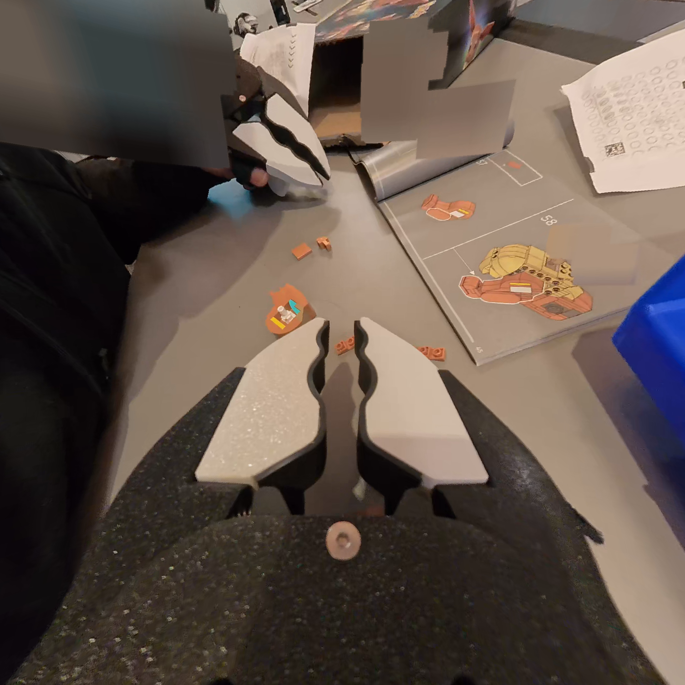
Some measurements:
Operator: Using depth, how far is the surface at (304, 485) from the surface at (122, 318)? Tell me briefly.
Robot: approx 332 mm
Operator: What's the camera depth reading for the surface at (340, 26)? Tell me briefly.
Robot: It's roughly 380 mm from the lens.
Operator: From the camera, how far is the surface at (304, 485)? Tell me briefly.
Robot: Around 75 mm.
Operator: Tell me if the surface at (487, 270) is nearer to the camera than 400 mm. Return a boolean.
Robot: True
